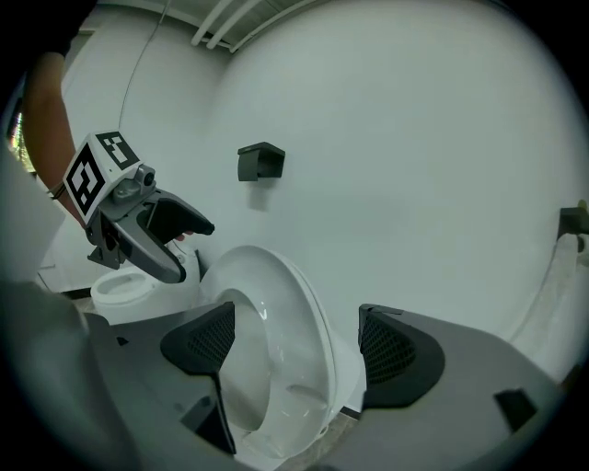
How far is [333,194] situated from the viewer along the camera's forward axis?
39.0cm

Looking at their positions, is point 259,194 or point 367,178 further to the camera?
point 259,194

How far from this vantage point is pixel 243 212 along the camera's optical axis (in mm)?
644

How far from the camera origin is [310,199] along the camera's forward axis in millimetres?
435

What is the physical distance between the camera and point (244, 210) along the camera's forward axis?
25.12 inches

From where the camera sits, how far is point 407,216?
28.5cm

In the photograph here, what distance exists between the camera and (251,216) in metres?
0.611

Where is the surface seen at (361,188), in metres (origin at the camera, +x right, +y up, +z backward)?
(0.175, 0.138, -0.343)

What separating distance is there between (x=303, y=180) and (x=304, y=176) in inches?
0.63

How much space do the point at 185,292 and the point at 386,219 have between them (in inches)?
37.42

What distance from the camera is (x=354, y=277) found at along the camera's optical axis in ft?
1.235

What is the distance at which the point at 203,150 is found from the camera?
93.1cm

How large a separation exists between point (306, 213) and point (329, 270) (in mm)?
199

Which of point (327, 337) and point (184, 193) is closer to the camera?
point (327, 337)

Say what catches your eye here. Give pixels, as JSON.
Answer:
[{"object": "seat", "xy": [276, 350]}]

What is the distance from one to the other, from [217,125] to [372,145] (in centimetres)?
114.2

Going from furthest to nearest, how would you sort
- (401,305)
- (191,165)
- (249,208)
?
1. (191,165)
2. (249,208)
3. (401,305)

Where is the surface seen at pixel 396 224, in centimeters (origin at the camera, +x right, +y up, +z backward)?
(25.0, 3.5, -30.3)
